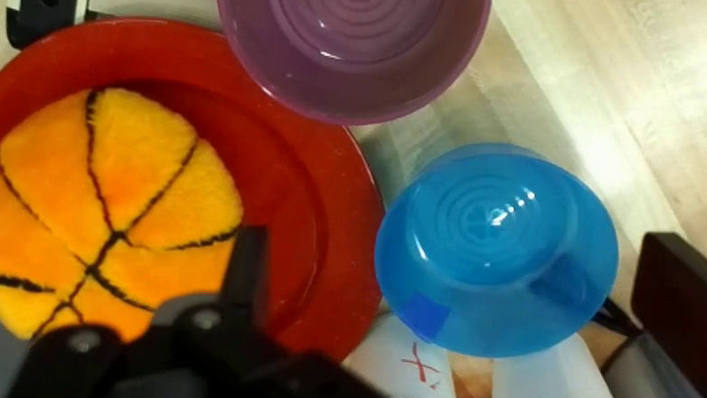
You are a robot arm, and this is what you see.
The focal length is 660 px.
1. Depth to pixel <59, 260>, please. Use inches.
12 inches, roughly.
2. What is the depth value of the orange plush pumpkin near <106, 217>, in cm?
I'd say 30 centimeters.
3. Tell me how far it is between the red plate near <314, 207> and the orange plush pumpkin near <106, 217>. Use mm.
Roughly 126 millimeters in a straight line.
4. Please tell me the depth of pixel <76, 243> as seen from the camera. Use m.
Looks like 0.30 meters.
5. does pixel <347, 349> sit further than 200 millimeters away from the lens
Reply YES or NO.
YES.
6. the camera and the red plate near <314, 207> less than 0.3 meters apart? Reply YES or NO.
NO.
